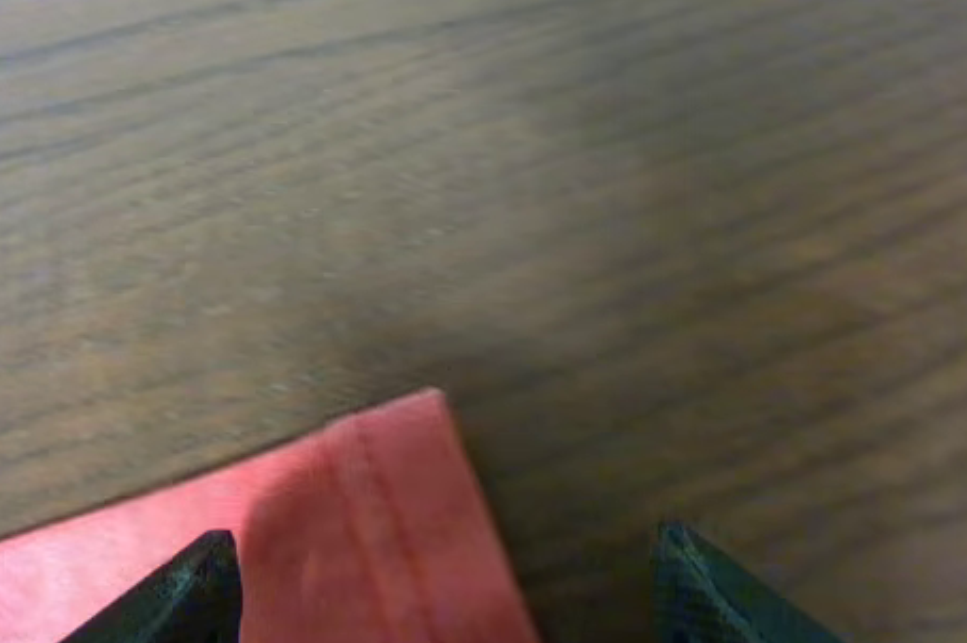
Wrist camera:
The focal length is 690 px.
| measured fingertip distance to the red cloth located at (x=386, y=624) | 1.3 cm. |
